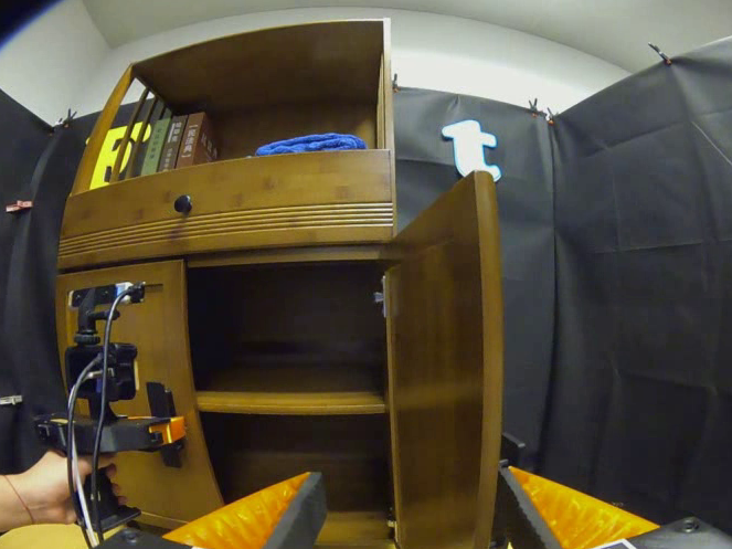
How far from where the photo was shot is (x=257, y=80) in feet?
2.39

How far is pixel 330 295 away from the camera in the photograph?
77.1 centimetres

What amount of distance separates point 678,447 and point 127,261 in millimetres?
1168

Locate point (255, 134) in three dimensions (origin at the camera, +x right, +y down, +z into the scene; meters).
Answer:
(-0.306, -0.438, 0.866)

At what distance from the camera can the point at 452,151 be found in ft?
3.62

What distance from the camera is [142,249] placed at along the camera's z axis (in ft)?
1.40

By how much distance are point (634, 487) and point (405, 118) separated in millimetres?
1476

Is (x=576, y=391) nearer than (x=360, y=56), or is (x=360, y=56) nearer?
(x=360, y=56)

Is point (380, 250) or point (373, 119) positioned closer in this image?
point (380, 250)

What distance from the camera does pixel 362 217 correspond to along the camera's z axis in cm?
44.1

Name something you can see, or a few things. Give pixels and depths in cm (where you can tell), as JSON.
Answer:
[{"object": "blue cloth", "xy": [309, 145]}, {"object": "knob", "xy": [182, 206], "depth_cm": 41.8}, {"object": "brown wooden shoe cabinet", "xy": [223, 224], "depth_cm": 43.6}]

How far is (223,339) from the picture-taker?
72.9 centimetres

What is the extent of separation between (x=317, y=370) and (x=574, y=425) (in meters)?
0.84

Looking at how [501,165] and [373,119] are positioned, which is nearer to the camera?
[373,119]

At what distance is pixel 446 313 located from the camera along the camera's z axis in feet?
0.67

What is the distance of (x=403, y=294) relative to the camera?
32.7cm

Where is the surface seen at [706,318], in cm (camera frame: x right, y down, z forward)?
(74.2, 7.9, 50.2)

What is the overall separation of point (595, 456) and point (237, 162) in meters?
1.19
